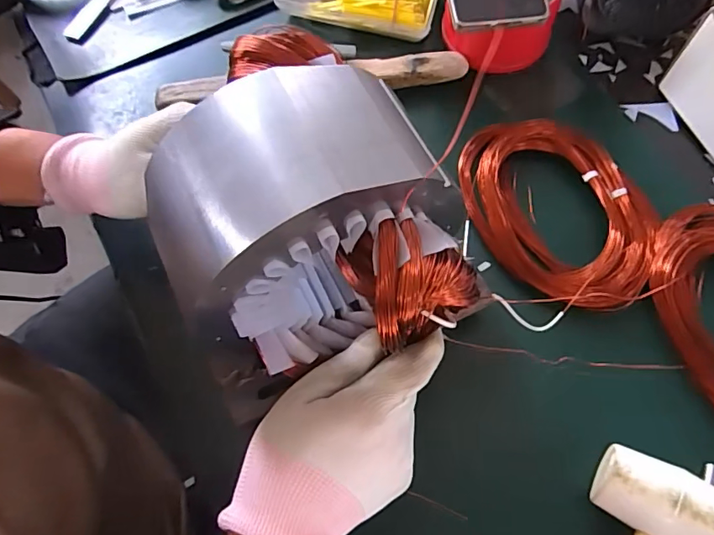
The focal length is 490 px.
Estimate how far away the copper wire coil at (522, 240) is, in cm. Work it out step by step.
Edge pixels: (468, 214), (658, 215)
Actual size ≈ 15.4 cm
Apparent size = √((658 - 468)² + (215 - 214)²) = 190 px
Depth = focal length · actual size / apparent size = 490 · 15.4 / 190 = 39.7 cm
